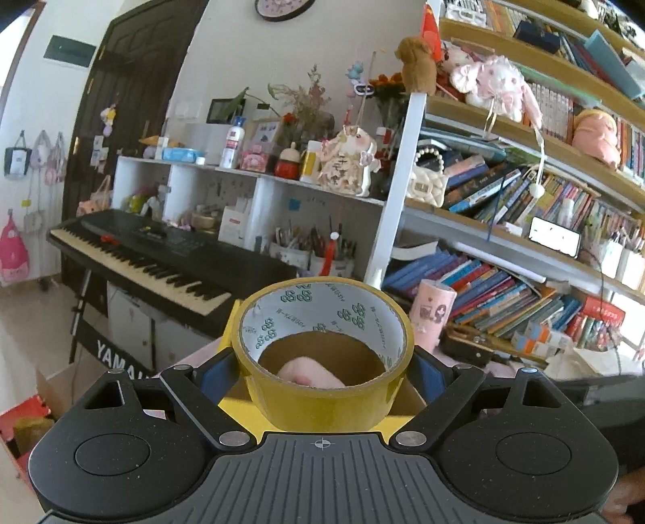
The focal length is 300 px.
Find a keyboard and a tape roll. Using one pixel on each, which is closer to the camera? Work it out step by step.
Keyboard: pixel (189, 275), depth ≈ 70.1 cm
Tape roll: pixel (323, 304), depth ≈ 16.7 cm
Compare the depths: 16.7 < 70.1
Closer to the camera: tape roll
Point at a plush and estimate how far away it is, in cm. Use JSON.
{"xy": [415, 53], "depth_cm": 55.5}
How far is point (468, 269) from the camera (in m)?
0.752
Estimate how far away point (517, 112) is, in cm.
56.1
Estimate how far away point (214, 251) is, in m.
0.828
